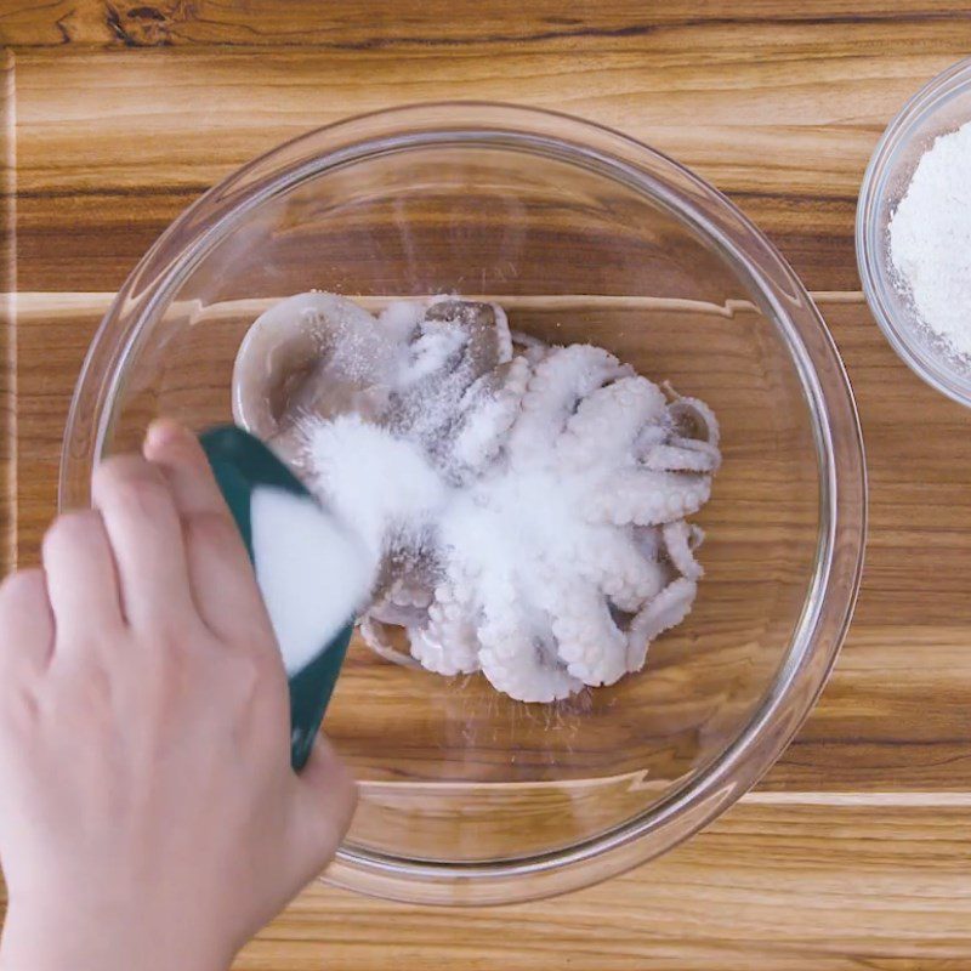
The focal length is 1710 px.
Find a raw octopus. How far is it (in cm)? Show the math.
Position in the image: (506, 476)
Edge pixels: (262, 316), (681, 618)
Apparent size = sqrt((681 - 262)^2 + (618 - 316)^2) = 516 px
Real size: about 15.8 cm
Distance from the camera = focal length * real size / apparent size = 1710 * 15.8 / 516 = 52.4 cm
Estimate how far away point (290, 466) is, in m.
0.502
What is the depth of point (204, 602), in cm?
44.2
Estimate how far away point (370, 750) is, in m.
0.557
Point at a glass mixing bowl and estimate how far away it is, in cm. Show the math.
Position in the image: (552, 285)
Edge pixels: (370, 115), (698, 825)
Apparent size = sqrt((698 - 370)^2 + (825 - 115)^2) = 782 px
Real size: about 25.2 cm
Distance from the camera = focal length * real size / apparent size = 1710 * 25.2 / 782 = 55.1 cm
